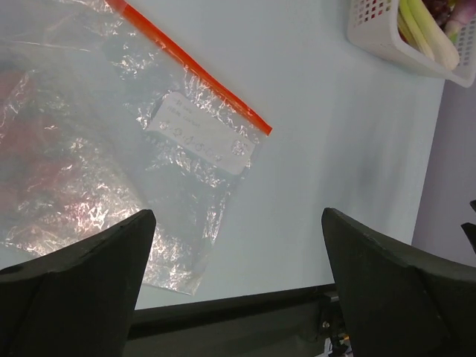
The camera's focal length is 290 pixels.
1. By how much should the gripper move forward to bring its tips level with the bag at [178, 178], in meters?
0.141
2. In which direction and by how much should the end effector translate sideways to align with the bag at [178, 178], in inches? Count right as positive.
-2.8
